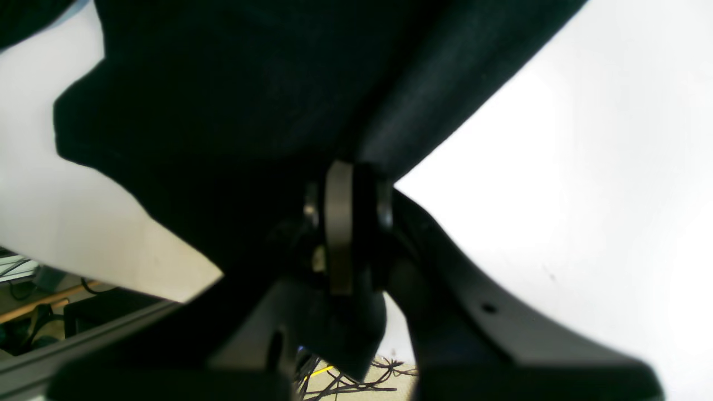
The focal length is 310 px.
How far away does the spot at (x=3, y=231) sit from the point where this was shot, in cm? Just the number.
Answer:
23.0
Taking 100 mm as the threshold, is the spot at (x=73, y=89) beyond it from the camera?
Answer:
Yep.
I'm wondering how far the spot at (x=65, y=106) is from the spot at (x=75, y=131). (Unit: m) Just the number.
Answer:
0.018
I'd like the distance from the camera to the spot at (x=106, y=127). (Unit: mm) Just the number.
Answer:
168
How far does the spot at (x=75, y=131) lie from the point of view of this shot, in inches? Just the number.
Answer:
7.6
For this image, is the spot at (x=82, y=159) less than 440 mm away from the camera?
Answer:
Yep.
